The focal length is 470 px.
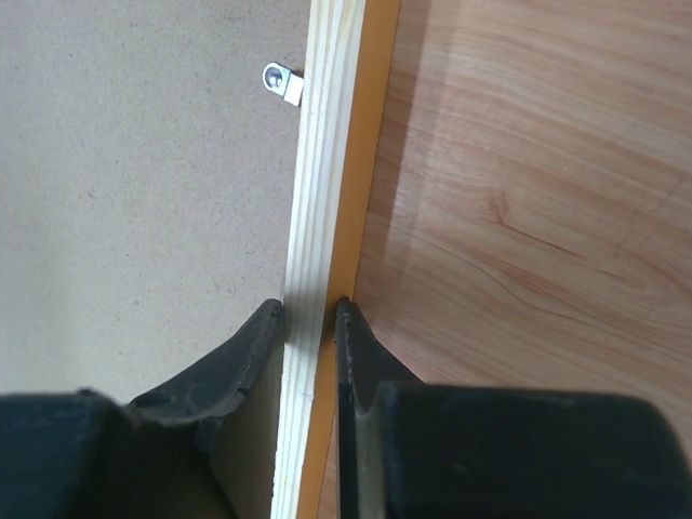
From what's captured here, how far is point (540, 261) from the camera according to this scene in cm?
12.0

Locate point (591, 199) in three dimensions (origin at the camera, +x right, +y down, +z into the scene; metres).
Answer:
(0.057, -0.014, 0.110)

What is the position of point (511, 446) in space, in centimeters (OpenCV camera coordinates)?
(1.1, 1.3, 3.2)

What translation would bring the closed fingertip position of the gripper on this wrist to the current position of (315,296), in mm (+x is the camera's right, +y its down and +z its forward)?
(4, -6, -12)

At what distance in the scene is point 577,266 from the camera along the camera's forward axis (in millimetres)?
116

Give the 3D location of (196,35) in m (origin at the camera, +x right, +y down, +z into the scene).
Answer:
(-0.048, -0.072, 0.146)

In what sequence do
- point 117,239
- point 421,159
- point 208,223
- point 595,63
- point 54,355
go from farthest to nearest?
point 54,355 > point 117,239 > point 208,223 > point 421,159 > point 595,63

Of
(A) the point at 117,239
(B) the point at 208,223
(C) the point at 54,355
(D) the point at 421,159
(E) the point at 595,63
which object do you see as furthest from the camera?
(C) the point at 54,355

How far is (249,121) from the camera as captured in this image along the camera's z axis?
0.15 m

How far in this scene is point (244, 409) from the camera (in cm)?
7.3

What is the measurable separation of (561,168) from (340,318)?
0.07m

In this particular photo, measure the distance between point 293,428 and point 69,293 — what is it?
0.504 ft

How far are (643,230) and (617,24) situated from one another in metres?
0.04

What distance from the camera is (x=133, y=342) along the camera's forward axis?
21.8 centimetres

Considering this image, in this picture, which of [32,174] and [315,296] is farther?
[32,174]

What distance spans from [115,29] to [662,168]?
6.88 inches

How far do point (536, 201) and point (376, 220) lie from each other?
44 mm

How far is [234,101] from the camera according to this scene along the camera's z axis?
14.6cm

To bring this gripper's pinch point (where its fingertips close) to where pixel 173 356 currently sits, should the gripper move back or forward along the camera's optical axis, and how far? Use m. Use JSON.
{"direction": "forward", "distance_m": 0.056}

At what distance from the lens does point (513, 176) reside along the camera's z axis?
117 millimetres

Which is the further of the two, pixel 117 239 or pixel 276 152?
pixel 117 239

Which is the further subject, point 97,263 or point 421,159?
point 97,263

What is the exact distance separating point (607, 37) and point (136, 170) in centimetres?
15.9

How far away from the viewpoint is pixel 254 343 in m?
0.10

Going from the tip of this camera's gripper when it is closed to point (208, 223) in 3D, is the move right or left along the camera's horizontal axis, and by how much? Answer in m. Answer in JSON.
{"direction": "left", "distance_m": 0.037}

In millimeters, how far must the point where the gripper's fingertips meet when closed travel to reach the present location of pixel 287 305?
9

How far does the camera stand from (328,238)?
12.9 centimetres
